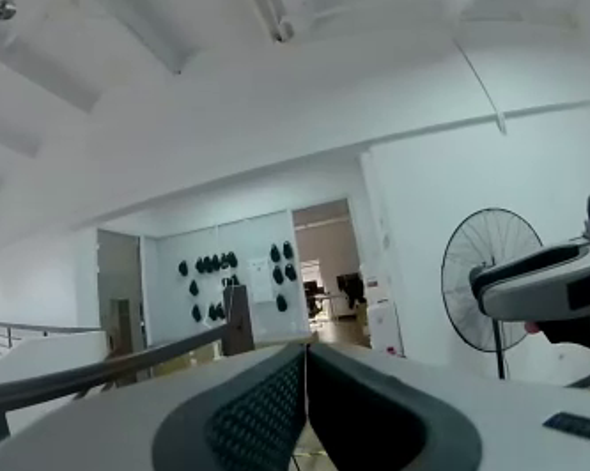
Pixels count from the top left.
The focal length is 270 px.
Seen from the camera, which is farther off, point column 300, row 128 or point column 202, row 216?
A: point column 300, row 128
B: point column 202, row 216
B

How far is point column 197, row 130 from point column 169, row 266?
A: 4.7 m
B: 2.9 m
B

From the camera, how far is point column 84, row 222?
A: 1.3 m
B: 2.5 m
B

